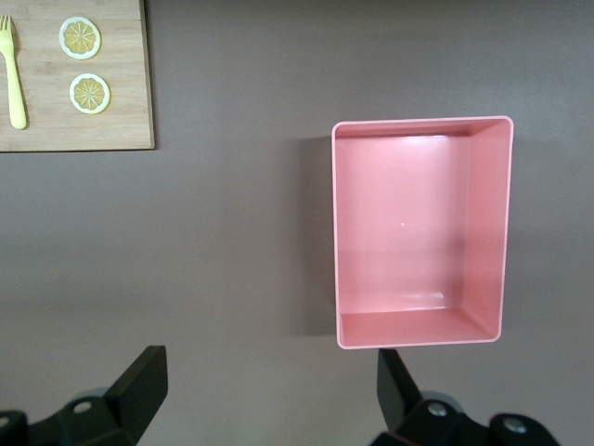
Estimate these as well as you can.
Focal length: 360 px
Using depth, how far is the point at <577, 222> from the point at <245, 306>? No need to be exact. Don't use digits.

Fifty-eight centimetres

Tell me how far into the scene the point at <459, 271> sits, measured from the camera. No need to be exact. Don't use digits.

Sixty-one centimetres

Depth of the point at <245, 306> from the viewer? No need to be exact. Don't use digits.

Sixty-two centimetres

